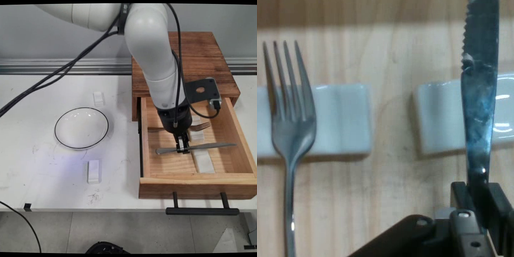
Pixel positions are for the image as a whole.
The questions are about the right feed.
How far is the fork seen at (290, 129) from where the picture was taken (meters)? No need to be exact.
I'd estimate 0.24 m.
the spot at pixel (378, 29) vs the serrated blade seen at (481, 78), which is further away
I think the spot at pixel (378, 29).
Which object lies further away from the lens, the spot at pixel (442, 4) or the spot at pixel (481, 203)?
The farther one is the spot at pixel (442, 4).
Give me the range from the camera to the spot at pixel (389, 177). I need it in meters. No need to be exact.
I'd say 0.25 m.
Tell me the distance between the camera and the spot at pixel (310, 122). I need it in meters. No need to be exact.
Around 0.24 m.
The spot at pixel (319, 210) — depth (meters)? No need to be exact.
Somewhere near 0.25 m.
